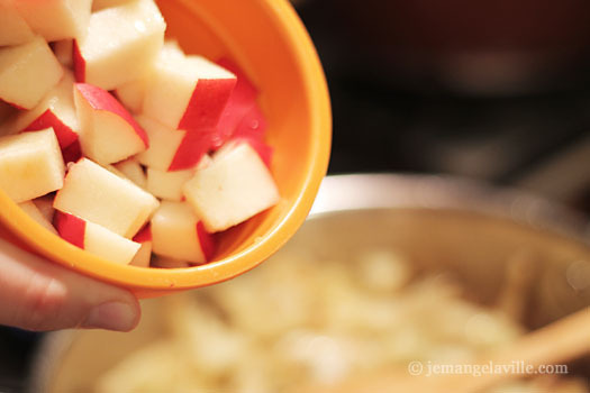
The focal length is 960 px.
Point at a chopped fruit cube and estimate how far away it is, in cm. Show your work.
Position in the image: (105, 199)
Endpoints: (64, 182), (148, 217)
Span in the image = sqrt((148 - 64)^2 + (217 - 182)^2) = 91 px
Real span: about 1.9 cm
Depth = focal length * real span / span in the image = 960 * 1.9 / 91 = 20.0 cm
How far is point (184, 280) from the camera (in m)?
0.195
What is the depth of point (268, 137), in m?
0.240
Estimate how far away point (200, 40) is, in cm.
23.8
